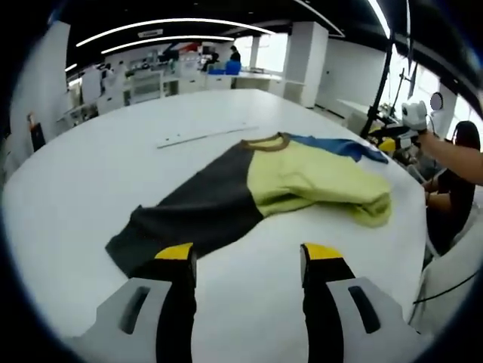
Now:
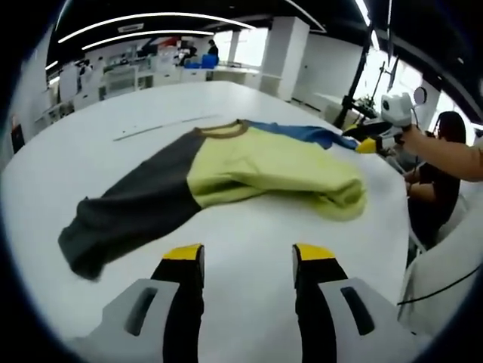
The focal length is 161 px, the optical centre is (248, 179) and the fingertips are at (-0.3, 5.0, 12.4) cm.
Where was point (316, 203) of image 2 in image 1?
[354, 213]
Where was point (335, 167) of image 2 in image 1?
[369, 181]
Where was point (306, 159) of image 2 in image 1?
[342, 173]
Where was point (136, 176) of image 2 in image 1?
[193, 186]
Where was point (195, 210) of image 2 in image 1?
[257, 219]
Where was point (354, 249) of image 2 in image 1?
[381, 254]
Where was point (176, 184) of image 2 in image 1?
[236, 196]
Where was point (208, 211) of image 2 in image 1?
[269, 220]
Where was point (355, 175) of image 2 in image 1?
[384, 187]
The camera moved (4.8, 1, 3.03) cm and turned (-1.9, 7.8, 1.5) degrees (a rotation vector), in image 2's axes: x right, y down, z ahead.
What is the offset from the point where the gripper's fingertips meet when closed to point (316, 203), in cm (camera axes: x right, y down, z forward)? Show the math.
In image 1: (354, 213)
Lens distortion: too large to triangulate
Estimated depth ≈ 22.4 cm
Right of the camera ≈ 10.2 cm
Down from the camera ≈ 3.6 cm
Offset = (right, down, depth) − fingertips = (10.2, 3.6, 22.4) − (-0.3, 5.0, 12.4) = (10.5, -1.4, 10.0) cm
Between the fingers? no
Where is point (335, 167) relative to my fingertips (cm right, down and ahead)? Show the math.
In image 1: (369, 181)
Lens distortion: too large to triangulate
Estimated depth ≈ 22.9 cm
Right of the camera ≈ 13.9 cm
Down from the camera ≈ -1.9 cm
Offset = (right, down, depth) − fingertips = (13.9, -1.9, 22.9) − (-0.3, 5.0, 12.4) = (14.2, -6.9, 10.5) cm
Between the fingers? no
